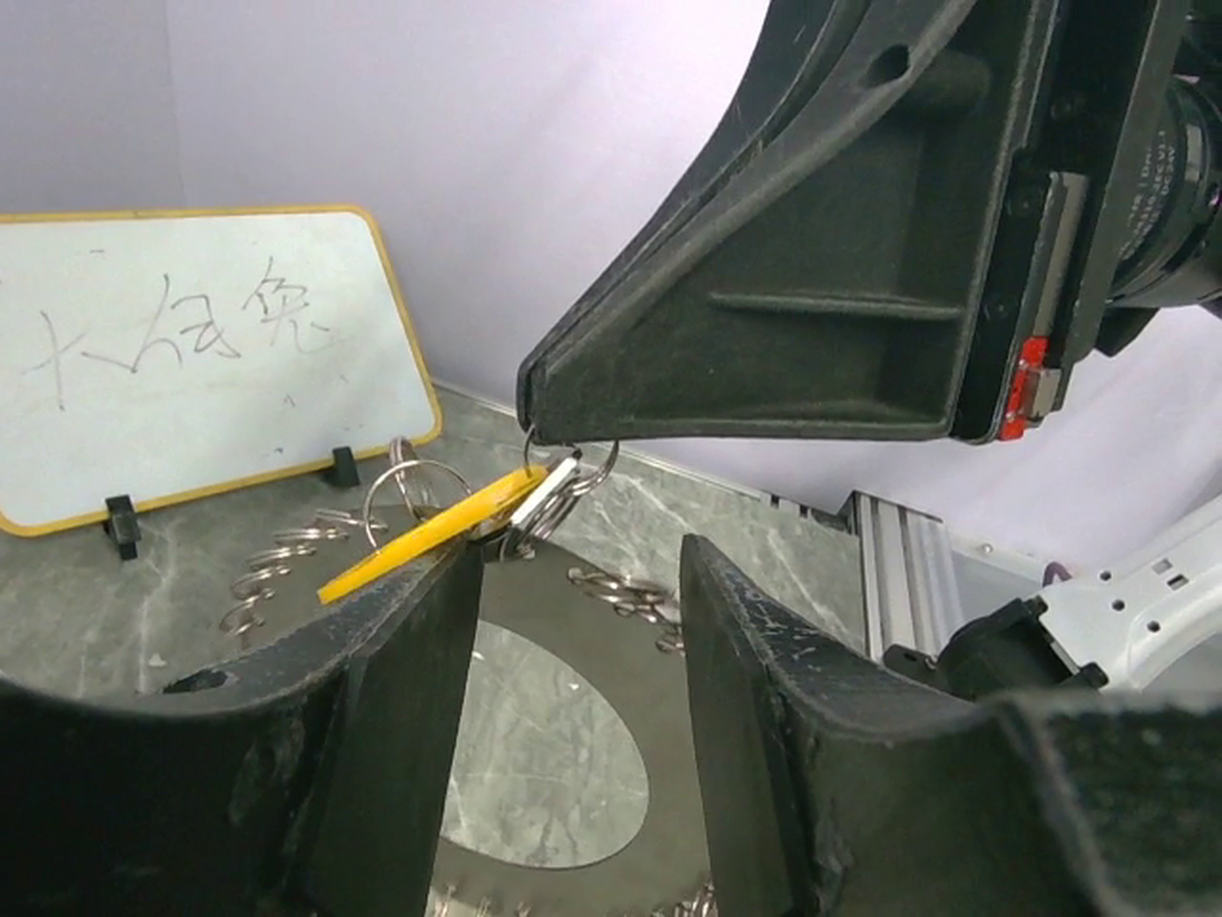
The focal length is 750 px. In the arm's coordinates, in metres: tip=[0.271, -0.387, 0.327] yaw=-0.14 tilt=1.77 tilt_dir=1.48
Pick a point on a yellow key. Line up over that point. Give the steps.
Yellow key: pixel (503, 495)
Spot straight below the gripper: (615, 557)
Gap right in the image: about -0.024 m
Gap up in the image: about -0.004 m
Image right, in the arm's axes = (cos(yaw), sin(yaw)) = (cos(-0.14), sin(-0.14)) = (0.990, -0.140)
Image up, in the arm's axes = (-sin(yaw), cos(yaw)) = (0.140, 0.990)
Move = gap right * image right + gap up * image up = -0.024 * (0.990, -0.140) + (-0.004) * (0.140, 0.990) = (-0.024, -0.001) m
Goal = tip + move = (0.271, -0.387) + (-0.024, -0.001) = (0.247, -0.388) m
Distance to move = sqrt((-0.024)^2 + (-0.001)^2) = 0.024 m
Lined up to begin with (within 0.02 m)? 0.024 >= 0.02, so no
